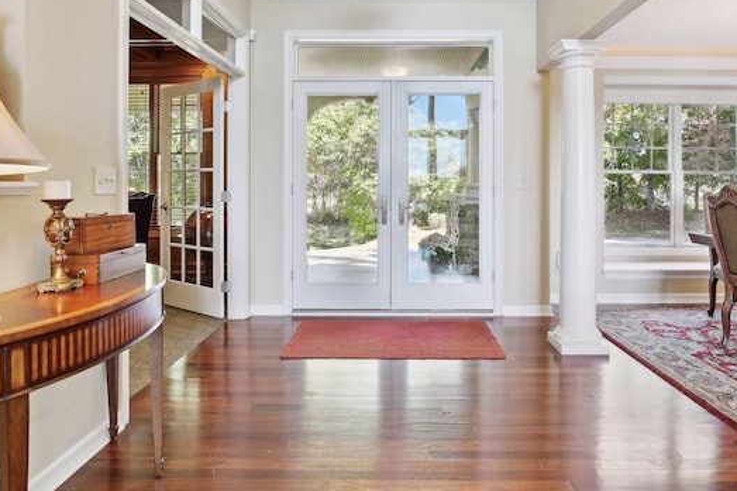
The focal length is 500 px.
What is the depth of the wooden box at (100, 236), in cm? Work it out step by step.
Endpoints: (67, 245), (136, 242)
Real size ≈ 25.1 cm
Apparent size = √((136 − 67)² + (245 − 242)²) = 69 px
Depth = focal length × real size / apparent size = 500 × 25.1 / 69 = 181.9 cm
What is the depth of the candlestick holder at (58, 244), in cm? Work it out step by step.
Endpoints: (60, 199), (60, 293)
Real size ≈ 30.7 cm
Apparent size = 293 − 199 = 94 px
Depth = focal length × real size / apparent size = 500 × 30.7 / 94 = 163.3 cm
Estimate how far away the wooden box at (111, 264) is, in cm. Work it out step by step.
Endpoints: (66, 269), (146, 255)
Real size ≈ 28.5 cm
Apparent size = √((146 − 66)² + (269 − 255)²) = 81 px
Depth = focal length × real size / apparent size = 500 × 28.5 / 81 = 175.9 cm
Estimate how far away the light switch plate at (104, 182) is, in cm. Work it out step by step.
Endpoints: (104, 166), (104, 195)
Real size ≈ 13.1 cm
Apparent size = 195 − 166 = 29 px
Depth = focal length × real size / apparent size = 500 × 13.1 / 29 = 225.9 cm
